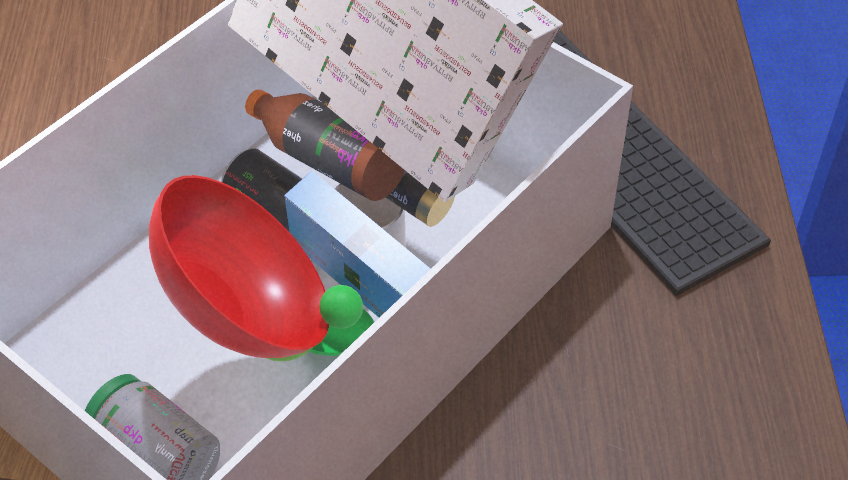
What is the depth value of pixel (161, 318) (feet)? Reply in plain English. From the viewpoint of this photo, pixel (161, 318) is 4.6 ft away.
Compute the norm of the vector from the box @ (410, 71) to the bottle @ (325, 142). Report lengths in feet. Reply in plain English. In the real scene, the box @ (410, 71) and the bottle @ (325, 142) are separated by 0.5 ft, point to point.
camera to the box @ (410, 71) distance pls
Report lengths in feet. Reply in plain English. The camera is separated from the box @ (410, 71) by 4.1 ft.
